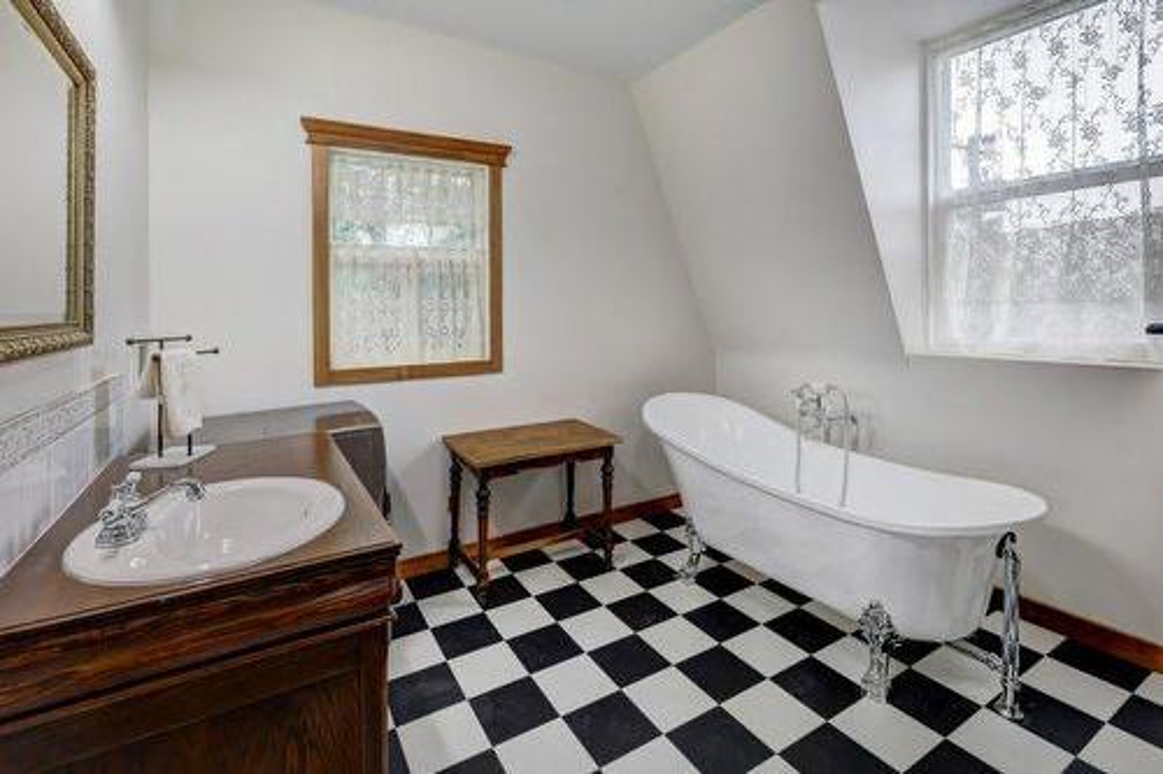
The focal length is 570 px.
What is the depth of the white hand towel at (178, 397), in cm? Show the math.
Endpoints: (177, 347), (183, 436)
Real size ≈ 25.0 cm
Apparent size = √((183 − 177)² + (436 − 347)²) = 89 px
Depth = focal length × real size ÷ apparent size = 570 × 25.0 ÷ 89 = 160.1 cm
